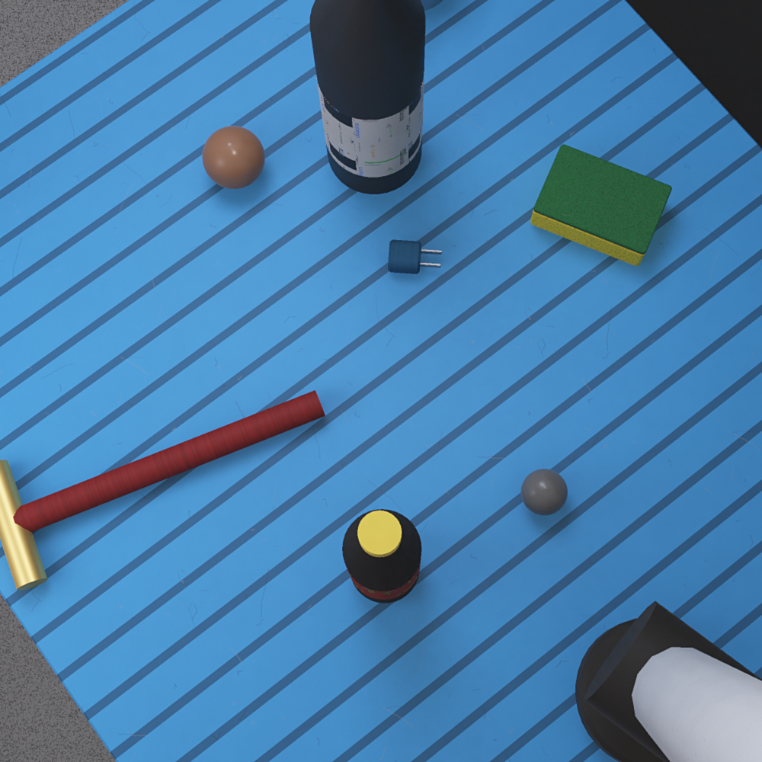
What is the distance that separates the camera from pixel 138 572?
110.9cm

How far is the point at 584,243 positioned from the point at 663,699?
508mm

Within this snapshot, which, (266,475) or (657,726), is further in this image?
(266,475)

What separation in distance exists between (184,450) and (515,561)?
0.983 feet

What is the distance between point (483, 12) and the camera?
123.4 cm

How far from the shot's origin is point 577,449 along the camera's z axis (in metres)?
1.13

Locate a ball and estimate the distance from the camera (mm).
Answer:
(544, 491), 1080 mm

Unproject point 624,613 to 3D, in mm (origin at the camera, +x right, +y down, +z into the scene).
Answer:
(206, 197, 1093)

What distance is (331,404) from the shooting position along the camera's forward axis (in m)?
1.14

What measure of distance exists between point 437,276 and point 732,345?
27.1cm

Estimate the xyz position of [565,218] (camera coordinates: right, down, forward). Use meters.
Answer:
(0.163, -0.144, 1.142)

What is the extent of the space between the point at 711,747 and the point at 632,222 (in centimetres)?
64.1

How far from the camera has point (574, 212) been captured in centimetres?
114.3

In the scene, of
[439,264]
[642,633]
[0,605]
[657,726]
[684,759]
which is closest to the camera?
[684,759]

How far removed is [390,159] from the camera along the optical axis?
44.17 inches

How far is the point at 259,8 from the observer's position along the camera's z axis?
1.24 metres

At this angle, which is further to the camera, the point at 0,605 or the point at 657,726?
the point at 0,605

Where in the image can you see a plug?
[408, 257]

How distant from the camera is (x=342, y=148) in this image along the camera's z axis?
111.3 centimetres
